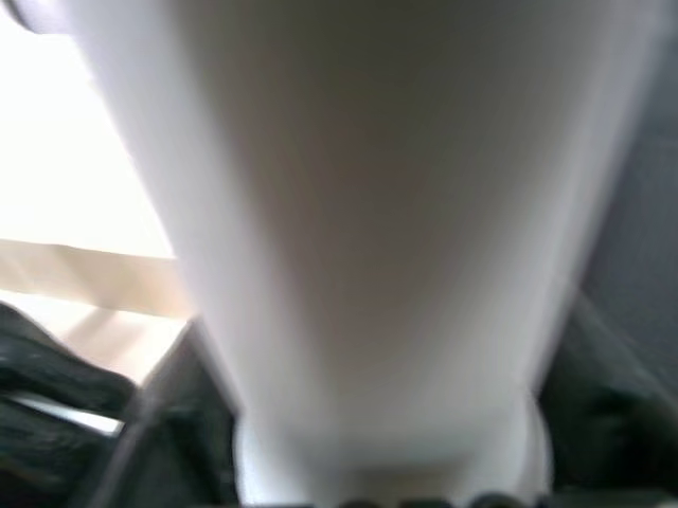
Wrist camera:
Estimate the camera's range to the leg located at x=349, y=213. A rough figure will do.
About 46 mm.
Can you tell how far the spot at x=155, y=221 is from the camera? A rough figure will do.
About 62 mm.
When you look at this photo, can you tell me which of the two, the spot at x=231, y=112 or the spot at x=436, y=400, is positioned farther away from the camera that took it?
The spot at x=436, y=400.
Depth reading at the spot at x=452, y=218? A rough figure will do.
About 47 mm.
